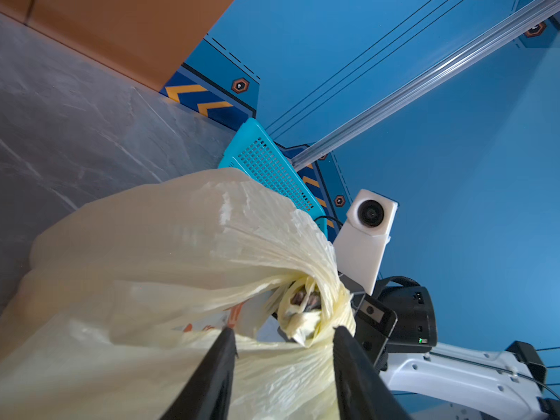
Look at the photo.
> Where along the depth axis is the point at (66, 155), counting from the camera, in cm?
32.4 centimeters.
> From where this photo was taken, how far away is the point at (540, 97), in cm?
61.0 centimeters.
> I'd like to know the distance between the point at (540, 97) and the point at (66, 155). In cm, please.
105.5 centimeters.
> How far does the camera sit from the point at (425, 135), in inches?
29.9 inches.
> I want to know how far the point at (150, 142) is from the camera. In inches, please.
17.3 inches.
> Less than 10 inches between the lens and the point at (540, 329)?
No.
